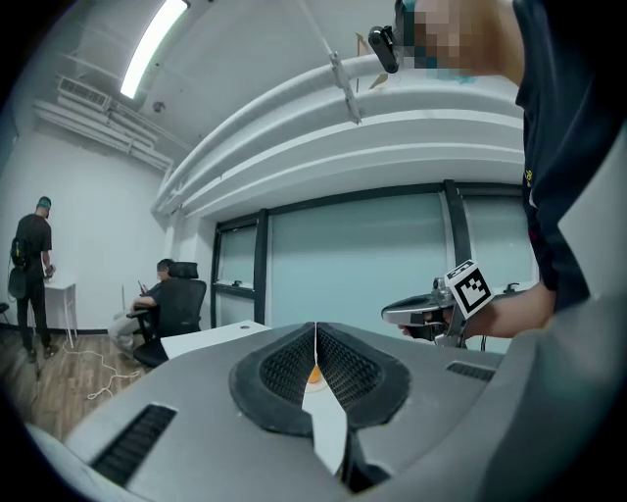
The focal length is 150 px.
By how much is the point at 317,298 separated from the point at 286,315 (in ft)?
1.255

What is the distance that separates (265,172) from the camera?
119.5 centimetres

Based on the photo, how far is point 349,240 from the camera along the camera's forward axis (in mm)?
1188

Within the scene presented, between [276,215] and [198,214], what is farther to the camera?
[198,214]

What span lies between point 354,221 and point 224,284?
1.706m

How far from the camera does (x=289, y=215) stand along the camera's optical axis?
1477 mm

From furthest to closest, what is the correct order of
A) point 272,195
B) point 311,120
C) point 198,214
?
1. point 198,214
2. point 272,195
3. point 311,120

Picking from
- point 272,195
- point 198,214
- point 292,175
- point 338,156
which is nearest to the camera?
point 338,156

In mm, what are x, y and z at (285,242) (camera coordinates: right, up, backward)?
(-286, 72, -1452)

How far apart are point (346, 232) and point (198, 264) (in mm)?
1845

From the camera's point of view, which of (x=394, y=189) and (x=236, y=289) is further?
(x=236, y=289)

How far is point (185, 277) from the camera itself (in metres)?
1.214

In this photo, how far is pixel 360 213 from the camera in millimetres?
1177

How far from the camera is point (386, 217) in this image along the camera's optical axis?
42.57 inches

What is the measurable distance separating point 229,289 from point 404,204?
2013mm

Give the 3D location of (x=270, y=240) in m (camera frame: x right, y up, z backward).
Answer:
(-0.458, 0.097, -1.519)

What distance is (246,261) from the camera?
1655 millimetres

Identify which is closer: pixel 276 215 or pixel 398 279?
pixel 398 279

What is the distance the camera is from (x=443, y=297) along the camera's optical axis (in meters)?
0.194

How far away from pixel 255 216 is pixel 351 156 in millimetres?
1179

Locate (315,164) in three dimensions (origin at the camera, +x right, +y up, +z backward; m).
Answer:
(0.012, 0.643, -1.018)

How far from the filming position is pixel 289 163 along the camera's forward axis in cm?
109.4

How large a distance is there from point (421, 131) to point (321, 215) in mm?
1002
